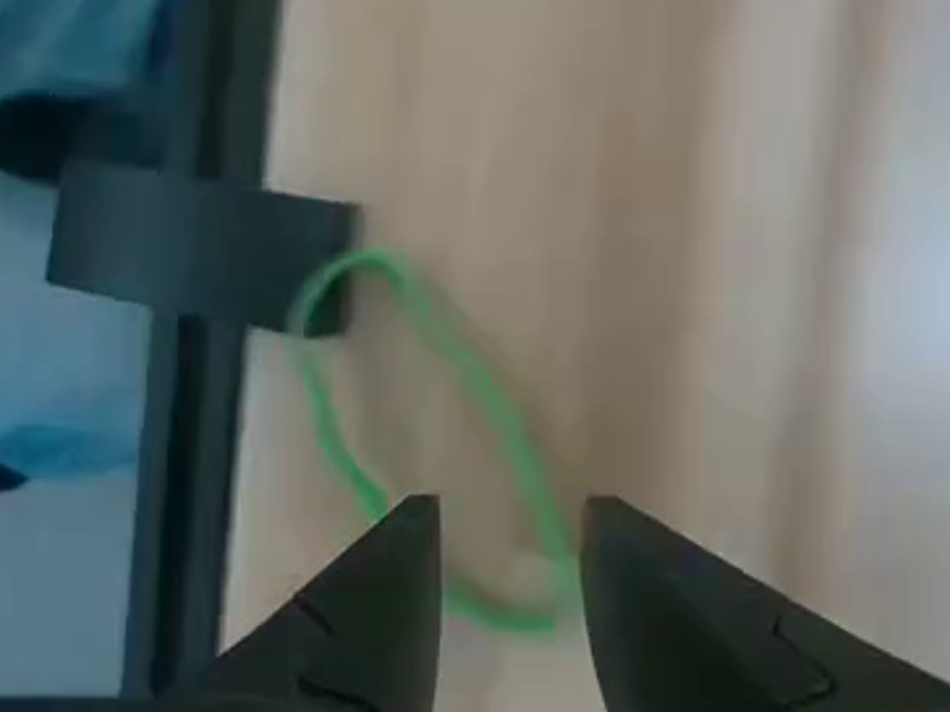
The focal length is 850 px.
the black frame rail at pixel (200, 247) horizontal side vs hand: Left
range to the black frame rail at pixel (200, 247): 6.3 inches
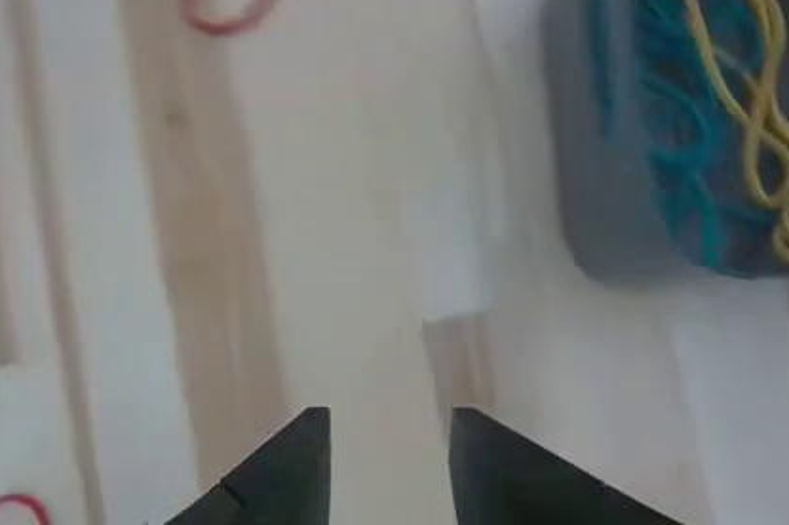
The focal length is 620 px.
the bin at pixel (751, 132) horizontal side vs hand: Right
range to the bin at pixel (751, 132): 8.7 inches
